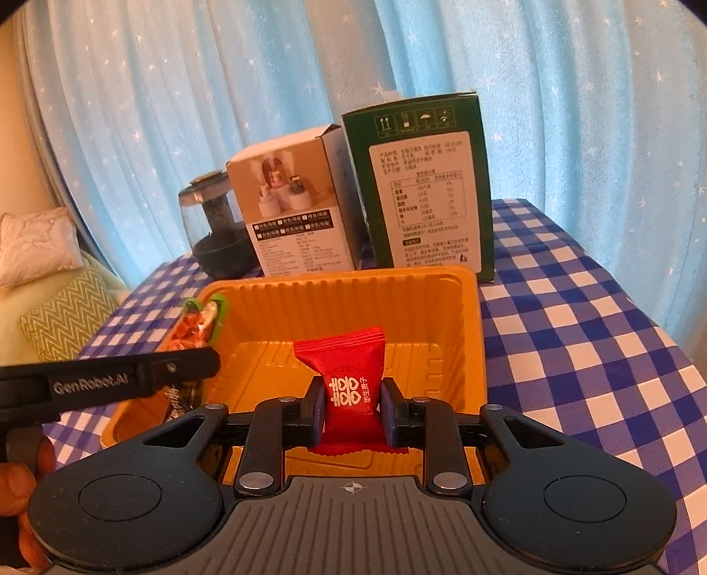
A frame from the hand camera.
camera range to the surface at <113, 108> (centimetres): 65.5
the red candy packet located at <349, 376> depth (centimetres): 13.3
which nearer the surface at <373, 262> vs the surface at <463, 391>: surface at <463, 391>
farther item, the surface at <118, 210> vs the tray located at <469, 310>: surface at <118, 210>
